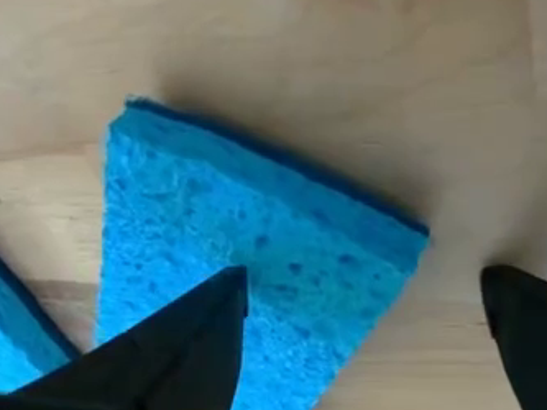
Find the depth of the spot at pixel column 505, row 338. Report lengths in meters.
0.096 meters
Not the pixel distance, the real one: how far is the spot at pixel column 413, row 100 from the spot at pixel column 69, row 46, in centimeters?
6.3 centimeters
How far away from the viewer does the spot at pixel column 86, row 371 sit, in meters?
0.065 meters
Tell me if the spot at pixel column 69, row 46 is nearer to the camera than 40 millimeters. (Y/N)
N
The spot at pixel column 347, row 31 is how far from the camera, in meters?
0.078 meters
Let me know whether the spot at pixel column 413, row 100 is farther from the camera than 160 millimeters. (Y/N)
N
